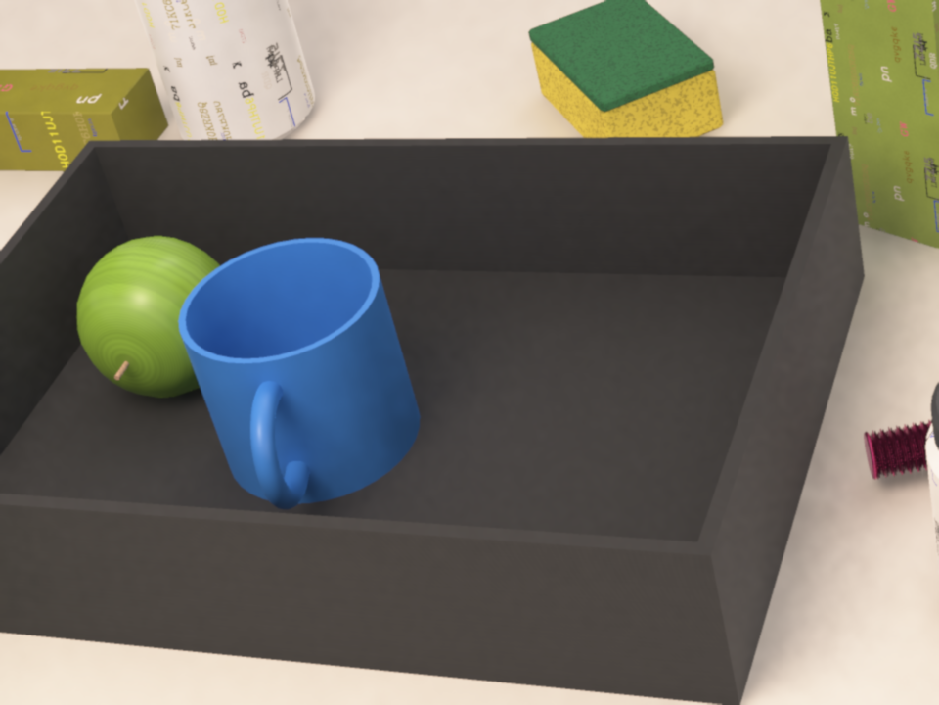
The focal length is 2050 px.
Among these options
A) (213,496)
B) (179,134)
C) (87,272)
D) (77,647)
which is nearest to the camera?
(77,647)

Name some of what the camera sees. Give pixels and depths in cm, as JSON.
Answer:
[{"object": "sponge", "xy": [626, 72], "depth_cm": 103.5}]

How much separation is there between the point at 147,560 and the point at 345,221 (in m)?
0.255

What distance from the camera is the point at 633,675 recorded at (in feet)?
2.454

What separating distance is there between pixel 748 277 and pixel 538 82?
9.36 inches

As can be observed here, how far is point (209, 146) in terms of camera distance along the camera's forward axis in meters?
0.994

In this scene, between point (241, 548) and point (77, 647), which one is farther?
point (77, 647)

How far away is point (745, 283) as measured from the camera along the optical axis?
937 millimetres

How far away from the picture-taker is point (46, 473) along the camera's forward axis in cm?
93.5

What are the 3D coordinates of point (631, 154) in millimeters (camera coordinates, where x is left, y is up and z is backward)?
(-72, 88, -918)

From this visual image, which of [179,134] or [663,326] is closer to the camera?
[663,326]

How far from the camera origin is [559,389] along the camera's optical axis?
35.59 inches

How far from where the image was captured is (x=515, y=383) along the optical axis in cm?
91.4

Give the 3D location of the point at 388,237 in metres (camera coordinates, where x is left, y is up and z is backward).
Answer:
(0.039, 0.056, -0.994)

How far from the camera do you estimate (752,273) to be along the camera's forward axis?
93.9 cm

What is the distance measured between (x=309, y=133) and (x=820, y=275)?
38.7 cm

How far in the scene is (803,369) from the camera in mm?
818

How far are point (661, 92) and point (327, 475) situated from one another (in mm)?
287
